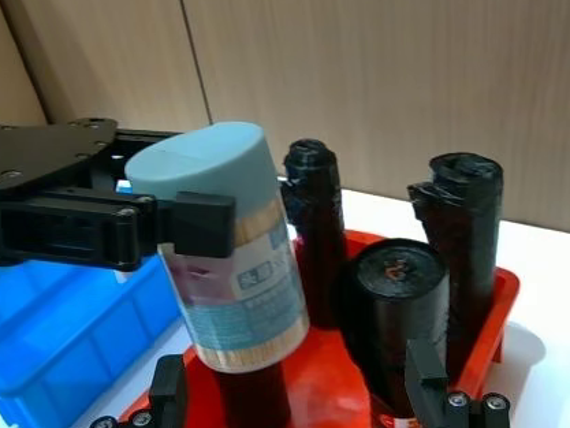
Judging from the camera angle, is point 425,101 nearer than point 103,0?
Yes

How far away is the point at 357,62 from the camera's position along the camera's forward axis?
551 millimetres

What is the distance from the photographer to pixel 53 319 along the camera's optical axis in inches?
20.96

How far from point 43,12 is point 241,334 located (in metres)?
0.787

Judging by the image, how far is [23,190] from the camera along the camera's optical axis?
0.157 meters

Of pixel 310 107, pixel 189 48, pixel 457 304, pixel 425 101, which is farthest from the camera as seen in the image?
pixel 189 48

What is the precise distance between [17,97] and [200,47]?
0.412 metres

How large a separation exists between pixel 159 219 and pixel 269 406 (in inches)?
9.58

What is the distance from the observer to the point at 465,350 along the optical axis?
0.368 metres

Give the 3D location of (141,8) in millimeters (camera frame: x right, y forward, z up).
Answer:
(-186, 685, 266)

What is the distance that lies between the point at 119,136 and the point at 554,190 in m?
0.426

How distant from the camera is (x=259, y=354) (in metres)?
0.197

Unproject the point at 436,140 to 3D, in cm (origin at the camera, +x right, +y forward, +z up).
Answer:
(15.4, 54.7, 7.6)

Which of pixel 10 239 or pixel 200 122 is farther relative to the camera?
pixel 200 122

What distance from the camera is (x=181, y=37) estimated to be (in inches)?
26.49

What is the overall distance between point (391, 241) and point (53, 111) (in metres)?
0.827

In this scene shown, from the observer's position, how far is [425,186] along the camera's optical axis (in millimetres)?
334

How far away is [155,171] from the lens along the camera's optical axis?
17.1 centimetres

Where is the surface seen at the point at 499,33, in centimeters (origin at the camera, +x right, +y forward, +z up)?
(18.4, 45.6, 15.5)

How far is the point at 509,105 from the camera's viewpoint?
1.592 ft

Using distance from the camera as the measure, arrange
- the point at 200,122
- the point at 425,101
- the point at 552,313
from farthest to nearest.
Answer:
the point at 200,122 → the point at 425,101 → the point at 552,313

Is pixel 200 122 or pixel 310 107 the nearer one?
pixel 310 107

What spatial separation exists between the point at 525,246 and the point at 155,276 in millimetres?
345
